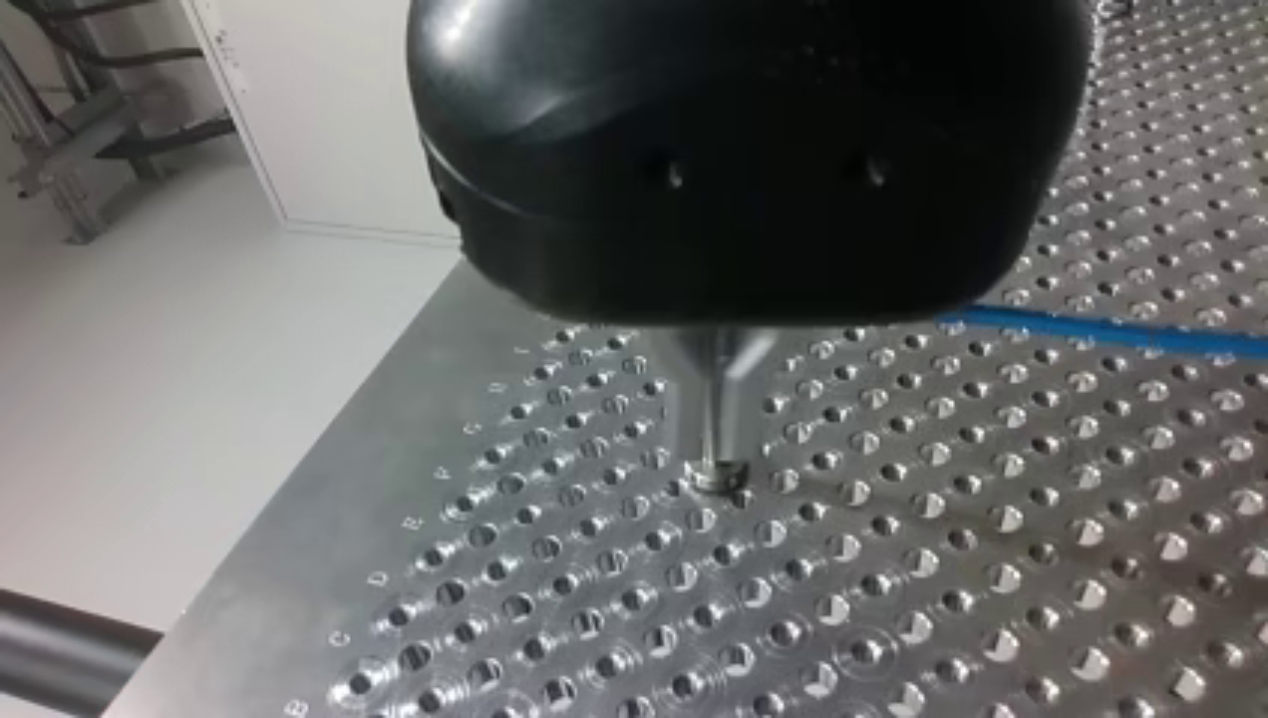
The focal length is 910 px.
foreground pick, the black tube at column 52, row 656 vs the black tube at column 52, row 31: the black tube at column 52, row 656
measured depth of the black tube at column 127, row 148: 73.7 inches
